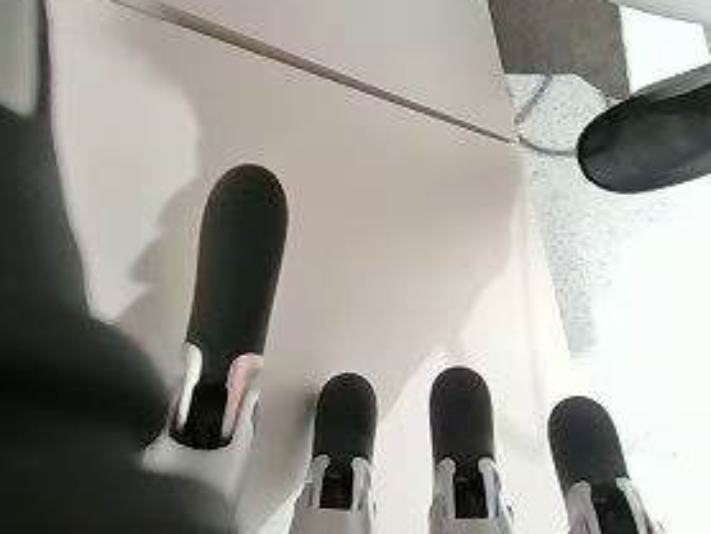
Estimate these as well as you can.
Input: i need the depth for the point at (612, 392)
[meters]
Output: 0.585 m.
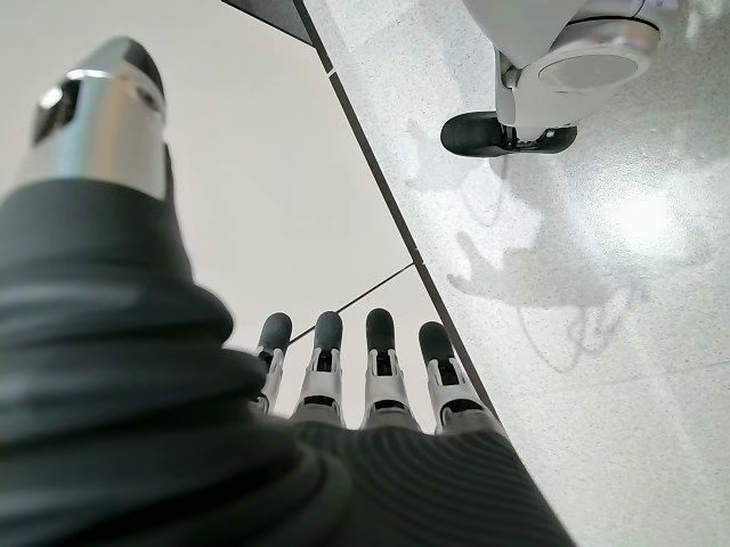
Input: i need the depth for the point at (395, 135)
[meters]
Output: 0.625 m.
